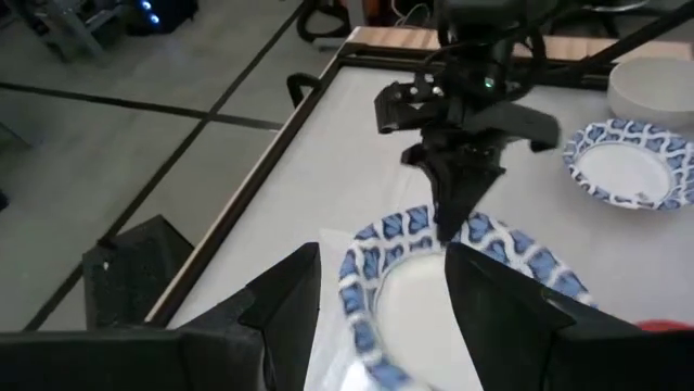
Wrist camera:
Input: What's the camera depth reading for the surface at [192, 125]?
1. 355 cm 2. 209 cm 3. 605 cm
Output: 2
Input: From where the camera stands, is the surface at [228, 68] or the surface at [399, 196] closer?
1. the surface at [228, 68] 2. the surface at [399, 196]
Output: 2
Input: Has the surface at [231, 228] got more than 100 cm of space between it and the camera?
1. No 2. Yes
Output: 1
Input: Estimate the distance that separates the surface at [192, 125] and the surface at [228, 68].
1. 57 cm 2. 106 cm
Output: 1
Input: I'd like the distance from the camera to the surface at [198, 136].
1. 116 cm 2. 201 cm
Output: 2
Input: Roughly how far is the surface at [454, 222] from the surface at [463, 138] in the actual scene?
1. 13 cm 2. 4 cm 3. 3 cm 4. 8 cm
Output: 4
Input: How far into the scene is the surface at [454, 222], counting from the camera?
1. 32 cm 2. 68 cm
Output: 1
